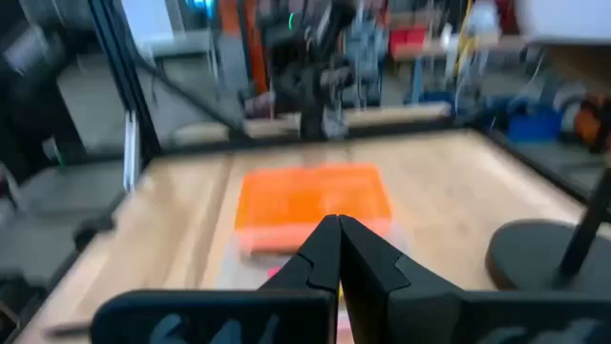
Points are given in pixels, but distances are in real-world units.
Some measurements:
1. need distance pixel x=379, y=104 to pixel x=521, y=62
240.1 centimeters.
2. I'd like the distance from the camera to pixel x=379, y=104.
217.3 centimeters.
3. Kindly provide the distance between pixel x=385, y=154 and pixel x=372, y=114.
19.2 centimeters.
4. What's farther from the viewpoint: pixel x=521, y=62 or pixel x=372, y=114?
Pixel x=521, y=62.
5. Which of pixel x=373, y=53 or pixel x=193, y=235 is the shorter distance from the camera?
Pixel x=193, y=235.
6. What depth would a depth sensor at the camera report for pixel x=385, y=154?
60.8 centimeters.
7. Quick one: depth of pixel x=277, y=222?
41.1 centimeters.
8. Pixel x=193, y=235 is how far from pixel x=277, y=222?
12.8 centimeters.
